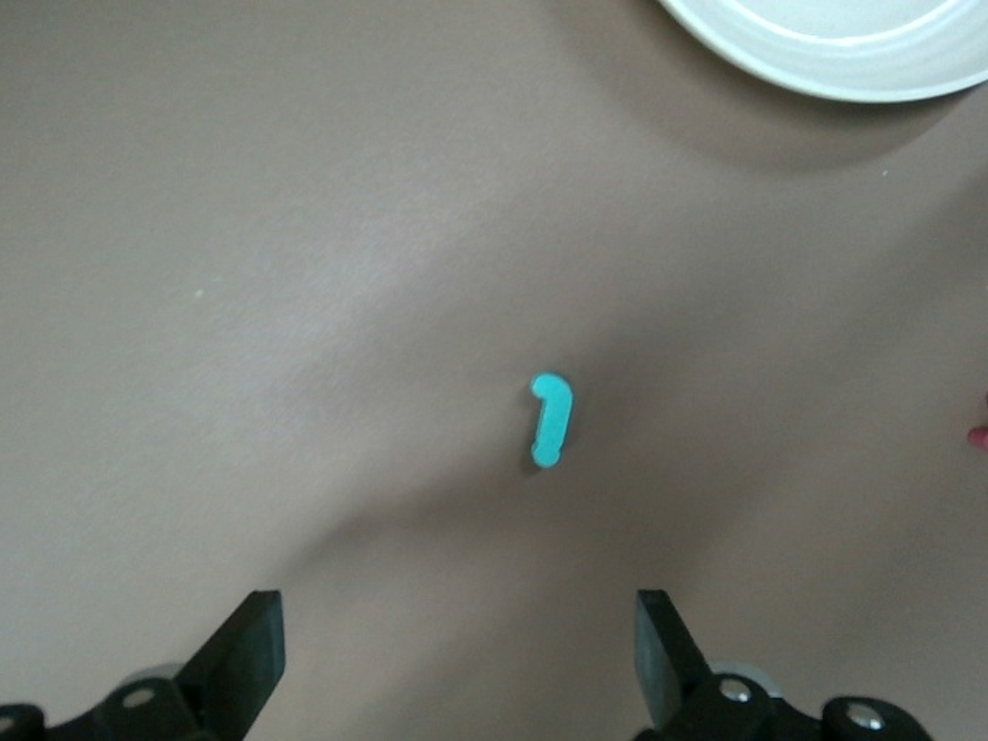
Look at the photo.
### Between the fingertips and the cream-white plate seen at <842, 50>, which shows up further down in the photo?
the fingertips

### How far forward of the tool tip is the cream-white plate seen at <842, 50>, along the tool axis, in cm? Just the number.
6.4

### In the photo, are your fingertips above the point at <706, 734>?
yes

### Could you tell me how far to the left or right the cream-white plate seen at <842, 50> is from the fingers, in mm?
right: 133

